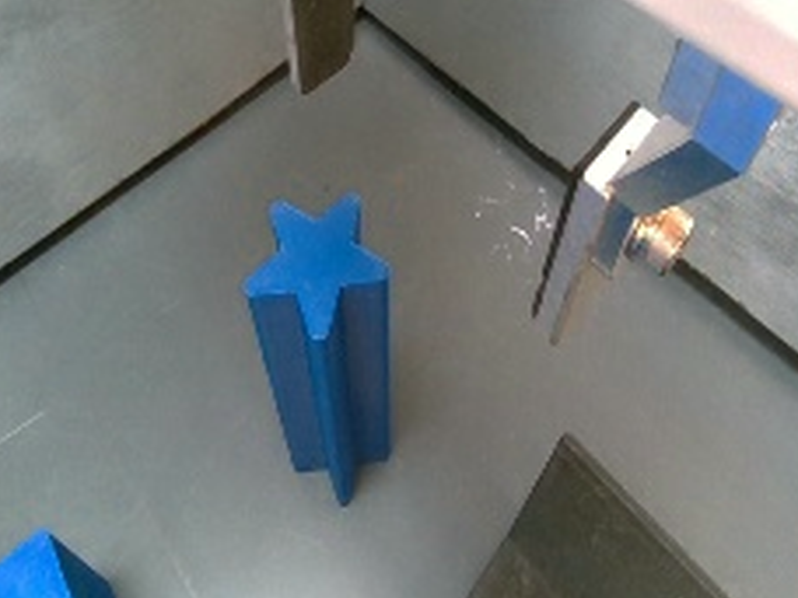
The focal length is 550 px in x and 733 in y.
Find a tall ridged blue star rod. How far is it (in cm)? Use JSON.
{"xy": [320, 309], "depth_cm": 15.8}
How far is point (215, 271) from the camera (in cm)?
29.1
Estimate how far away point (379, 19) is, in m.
0.39
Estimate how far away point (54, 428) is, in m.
0.25
